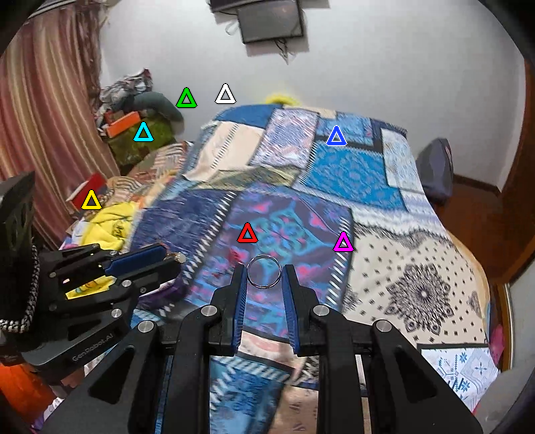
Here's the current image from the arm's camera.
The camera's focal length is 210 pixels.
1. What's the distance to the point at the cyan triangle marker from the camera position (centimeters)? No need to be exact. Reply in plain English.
Relative to the camera, the point at the cyan triangle marker sits at a depth of 134 centimeters.
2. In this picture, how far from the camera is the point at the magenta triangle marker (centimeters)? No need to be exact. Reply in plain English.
The point at the magenta triangle marker lies at roughly 27 centimeters from the camera.
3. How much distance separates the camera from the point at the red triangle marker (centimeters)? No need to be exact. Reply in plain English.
The distance from the camera to the point at the red triangle marker is 31 centimeters.
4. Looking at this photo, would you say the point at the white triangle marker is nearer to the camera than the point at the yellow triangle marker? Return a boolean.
false
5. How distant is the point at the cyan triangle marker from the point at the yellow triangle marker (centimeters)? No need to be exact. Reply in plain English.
In the real scene, the point at the yellow triangle marker and the point at the cyan triangle marker are separated by 71 centimeters, point to point.
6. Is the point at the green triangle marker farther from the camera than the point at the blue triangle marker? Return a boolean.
true
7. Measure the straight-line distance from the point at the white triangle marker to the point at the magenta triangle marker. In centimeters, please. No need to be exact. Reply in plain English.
A straight line from the point at the white triangle marker to the point at the magenta triangle marker would be 149 centimeters long.
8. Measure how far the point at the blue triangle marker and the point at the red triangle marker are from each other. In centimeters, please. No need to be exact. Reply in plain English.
The actual distance between the point at the blue triangle marker and the point at the red triangle marker is close to 49 centimeters.
